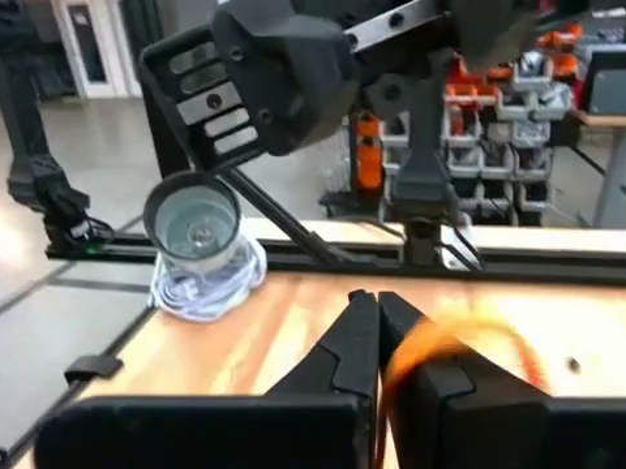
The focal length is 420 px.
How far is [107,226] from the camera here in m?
0.774

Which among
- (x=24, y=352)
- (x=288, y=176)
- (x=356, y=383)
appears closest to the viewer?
(x=356, y=383)

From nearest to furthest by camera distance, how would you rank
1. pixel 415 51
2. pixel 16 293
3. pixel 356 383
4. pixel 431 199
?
pixel 356 383
pixel 415 51
pixel 431 199
pixel 16 293

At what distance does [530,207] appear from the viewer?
6.851 ft

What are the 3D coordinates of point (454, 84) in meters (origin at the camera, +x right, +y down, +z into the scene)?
(0.737, -0.784, 2.149)

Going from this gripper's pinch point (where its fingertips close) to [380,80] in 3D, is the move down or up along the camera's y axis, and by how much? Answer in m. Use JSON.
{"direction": "up", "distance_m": 0.088}

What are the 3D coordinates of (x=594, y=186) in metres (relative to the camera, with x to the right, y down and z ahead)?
(1.944, -0.330, 2.795)

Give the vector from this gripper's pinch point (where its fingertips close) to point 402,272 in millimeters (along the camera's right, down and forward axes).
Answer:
(115, 37, 498)

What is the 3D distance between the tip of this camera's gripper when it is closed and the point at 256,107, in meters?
0.098

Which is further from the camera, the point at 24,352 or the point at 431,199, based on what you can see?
the point at 24,352

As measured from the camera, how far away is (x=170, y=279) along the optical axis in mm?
598

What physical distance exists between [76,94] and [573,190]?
5.607 meters

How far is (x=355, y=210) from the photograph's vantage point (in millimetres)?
2576

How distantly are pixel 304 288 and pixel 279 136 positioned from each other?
1.485 feet

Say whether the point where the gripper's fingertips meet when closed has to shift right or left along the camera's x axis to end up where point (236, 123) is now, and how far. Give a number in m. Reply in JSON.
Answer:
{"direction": "left", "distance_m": 0.049}

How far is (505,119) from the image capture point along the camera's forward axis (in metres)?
2.025

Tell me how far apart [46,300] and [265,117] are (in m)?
2.396

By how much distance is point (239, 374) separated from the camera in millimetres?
465

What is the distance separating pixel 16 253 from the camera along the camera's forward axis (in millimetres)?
2619

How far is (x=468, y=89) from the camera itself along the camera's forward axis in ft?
7.006

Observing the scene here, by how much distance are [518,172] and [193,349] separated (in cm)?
197.5

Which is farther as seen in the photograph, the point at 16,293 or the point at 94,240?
the point at 16,293

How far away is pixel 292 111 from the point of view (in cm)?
16.5

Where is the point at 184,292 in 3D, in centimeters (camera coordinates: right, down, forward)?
(-17.0, 7.7, 56.7)

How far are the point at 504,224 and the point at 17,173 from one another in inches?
83.94
